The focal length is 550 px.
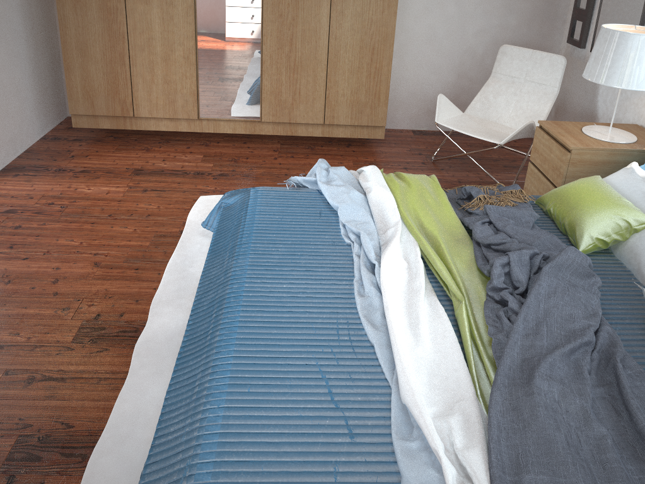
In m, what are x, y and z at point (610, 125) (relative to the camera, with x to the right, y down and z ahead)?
(1.60, -0.64, 2.99)

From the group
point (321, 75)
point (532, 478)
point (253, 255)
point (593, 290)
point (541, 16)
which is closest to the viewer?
point (532, 478)

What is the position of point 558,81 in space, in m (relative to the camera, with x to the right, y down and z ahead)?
(1.58, -1.06, 3.55)

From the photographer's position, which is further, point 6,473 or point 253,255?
point 253,255

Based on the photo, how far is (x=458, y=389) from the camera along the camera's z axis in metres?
1.60

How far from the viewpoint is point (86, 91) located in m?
3.61

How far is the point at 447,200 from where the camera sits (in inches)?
99.0

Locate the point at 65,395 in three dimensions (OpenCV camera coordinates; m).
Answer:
(-0.86, 0.51, 1.97)

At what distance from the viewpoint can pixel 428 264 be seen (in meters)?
2.13

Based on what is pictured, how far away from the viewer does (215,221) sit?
9.05 ft

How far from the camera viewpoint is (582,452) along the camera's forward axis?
1346mm

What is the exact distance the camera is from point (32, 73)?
12.0ft

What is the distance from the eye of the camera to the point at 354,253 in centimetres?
217

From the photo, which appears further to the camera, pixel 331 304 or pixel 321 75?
pixel 321 75

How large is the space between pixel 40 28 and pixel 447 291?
3389 mm

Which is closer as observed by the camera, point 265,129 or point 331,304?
point 331,304

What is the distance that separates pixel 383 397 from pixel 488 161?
8.96 ft

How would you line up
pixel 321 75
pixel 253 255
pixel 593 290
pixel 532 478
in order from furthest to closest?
pixel 321 75, pixel 253 255, pixel 593 290, pixel 532 478

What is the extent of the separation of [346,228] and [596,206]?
3.47 ft

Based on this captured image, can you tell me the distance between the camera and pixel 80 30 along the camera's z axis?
3.40 metres

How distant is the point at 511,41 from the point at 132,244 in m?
3.17

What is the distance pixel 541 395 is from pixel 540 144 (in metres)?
2.08

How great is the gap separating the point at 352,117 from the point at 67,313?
2.23m
